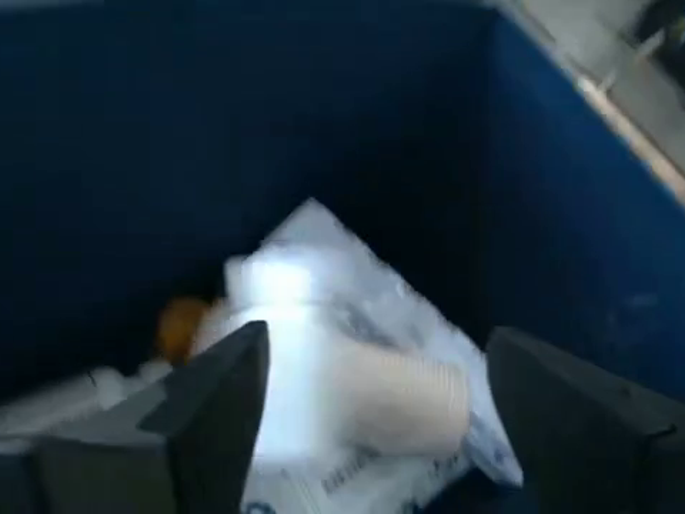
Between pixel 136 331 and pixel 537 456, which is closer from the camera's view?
pixel 537 456

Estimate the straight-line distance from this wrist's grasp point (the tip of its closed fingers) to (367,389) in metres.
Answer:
0.14

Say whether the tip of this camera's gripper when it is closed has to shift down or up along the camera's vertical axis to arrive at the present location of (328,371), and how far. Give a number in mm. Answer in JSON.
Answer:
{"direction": "down", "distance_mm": 40}

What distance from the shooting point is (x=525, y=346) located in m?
0.09

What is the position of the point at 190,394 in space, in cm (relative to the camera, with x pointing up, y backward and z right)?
(-2.1, -6.9, -2.3)

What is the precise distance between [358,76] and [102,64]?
0.472 feet

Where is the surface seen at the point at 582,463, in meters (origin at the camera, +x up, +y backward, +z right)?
(-0.032, -0.071, 0.037)

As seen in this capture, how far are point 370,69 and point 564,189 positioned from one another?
0.13 m

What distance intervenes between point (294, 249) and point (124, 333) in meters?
0.13

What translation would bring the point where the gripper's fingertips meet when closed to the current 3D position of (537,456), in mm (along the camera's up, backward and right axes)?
(-16, 25, 27)

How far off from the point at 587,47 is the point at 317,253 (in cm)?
266.0

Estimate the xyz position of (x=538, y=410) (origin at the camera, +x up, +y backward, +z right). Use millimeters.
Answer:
(-28, -84, 36)

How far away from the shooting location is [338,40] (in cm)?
24.9

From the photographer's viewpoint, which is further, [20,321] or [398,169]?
[398,169]

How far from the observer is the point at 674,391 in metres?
0.26

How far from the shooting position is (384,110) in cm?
30.9

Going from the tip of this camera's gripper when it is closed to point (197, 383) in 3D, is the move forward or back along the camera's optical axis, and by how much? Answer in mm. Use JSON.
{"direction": "back", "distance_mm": 36}

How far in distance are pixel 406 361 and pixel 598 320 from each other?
123mm

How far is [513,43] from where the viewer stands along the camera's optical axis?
0.27m

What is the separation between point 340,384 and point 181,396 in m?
0.18

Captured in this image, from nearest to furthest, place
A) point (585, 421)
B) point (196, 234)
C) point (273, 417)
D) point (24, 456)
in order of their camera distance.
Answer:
point (24, 456) < point (585, 421) < point (273, 417) < point (196, 234)

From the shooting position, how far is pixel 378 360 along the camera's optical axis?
0.25 metres

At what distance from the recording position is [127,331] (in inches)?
12.45

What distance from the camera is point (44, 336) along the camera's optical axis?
0.869 ft

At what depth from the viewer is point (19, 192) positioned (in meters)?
0.19

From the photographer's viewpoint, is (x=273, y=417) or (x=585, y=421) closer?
(x=585, y=421)

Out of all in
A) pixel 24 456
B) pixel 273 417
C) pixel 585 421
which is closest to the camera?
pixel 24 456
